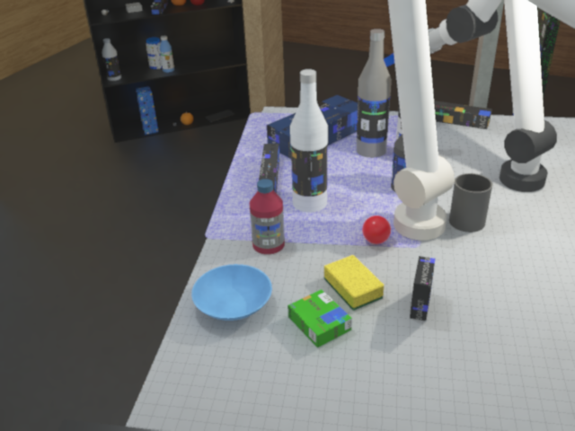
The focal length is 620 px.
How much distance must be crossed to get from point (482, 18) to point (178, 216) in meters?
1.610

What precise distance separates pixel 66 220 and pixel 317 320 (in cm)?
186.6

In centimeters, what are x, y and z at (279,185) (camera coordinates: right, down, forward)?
(-1.8, -6.9, 142.1)

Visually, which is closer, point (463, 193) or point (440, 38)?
point (463, 193)

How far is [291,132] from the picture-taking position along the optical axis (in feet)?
4.085

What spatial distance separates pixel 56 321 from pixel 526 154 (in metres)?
1.591

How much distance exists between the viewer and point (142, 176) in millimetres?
2875

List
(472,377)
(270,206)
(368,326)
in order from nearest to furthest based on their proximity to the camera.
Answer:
1. (472,377)
2. (368,326)
3. (270,206)

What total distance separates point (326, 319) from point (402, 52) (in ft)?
1.586

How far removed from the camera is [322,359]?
98.6 centimetres

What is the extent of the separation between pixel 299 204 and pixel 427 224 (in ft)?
0.903

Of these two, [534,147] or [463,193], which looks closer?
[463,193]

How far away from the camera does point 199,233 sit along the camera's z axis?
2493 millimetres

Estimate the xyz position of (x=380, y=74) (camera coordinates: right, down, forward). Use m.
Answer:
(0.211, -0.320, 1.402)

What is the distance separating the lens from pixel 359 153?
152.3 centimetres

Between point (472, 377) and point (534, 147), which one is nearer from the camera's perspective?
point (472, 377)

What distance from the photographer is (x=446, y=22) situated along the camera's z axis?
1.357 m

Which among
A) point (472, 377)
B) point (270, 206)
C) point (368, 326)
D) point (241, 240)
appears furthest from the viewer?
point (241, 240)

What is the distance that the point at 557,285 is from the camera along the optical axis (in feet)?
3.652

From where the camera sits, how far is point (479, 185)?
4.137 ft

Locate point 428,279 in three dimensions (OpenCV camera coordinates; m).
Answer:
(0.232, 0.106, 1.015)

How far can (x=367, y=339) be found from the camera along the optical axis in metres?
1.018

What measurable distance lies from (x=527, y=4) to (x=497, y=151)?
401 mm
